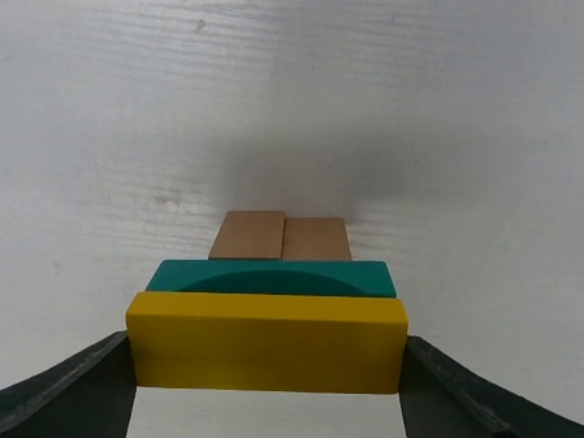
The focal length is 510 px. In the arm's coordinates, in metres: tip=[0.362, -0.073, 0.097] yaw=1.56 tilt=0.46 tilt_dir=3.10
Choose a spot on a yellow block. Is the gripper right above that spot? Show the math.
Yellow block: pixel (193, 338)
Spot straight below the gripper: (269, 345)
Offset right in the picture: about -0.019 m
Offset up in the picture: about 0.009 m
Picture right, in the arm's axes = (cos(yaw), sin(yaw)) = (cos(1.56), sin(1.56)) = (0.011, 1.000)
Picture up, in the arm's axes = (-sin(yaw), cos(yaw)) = (-1.000, 0.011)
Move = offset right * picture right + offset up * picture up = -0.019 * (0.011, 1.000) + 0.009 * (-1.000, 0.011) = (-0.009, -0.019) m
New position = tip + move = (0.362, -0.073) + (-0.009, -0.019) = (0.353, -0.092) m
Length of the move = sqrt((-0.009)^2 + (-0.019)^2) = 0.021 m
Lined up (within 0.02 m)? 0.021 >= 0.02, so no
